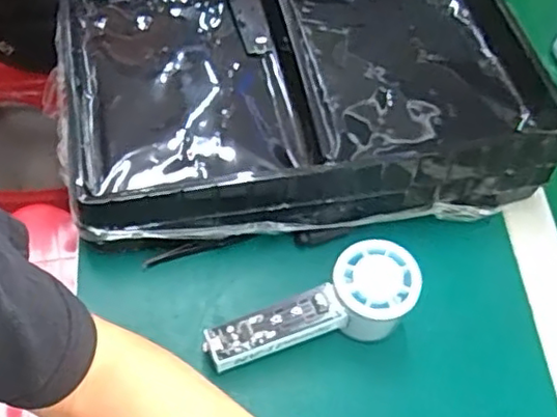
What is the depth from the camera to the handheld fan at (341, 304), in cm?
46.8
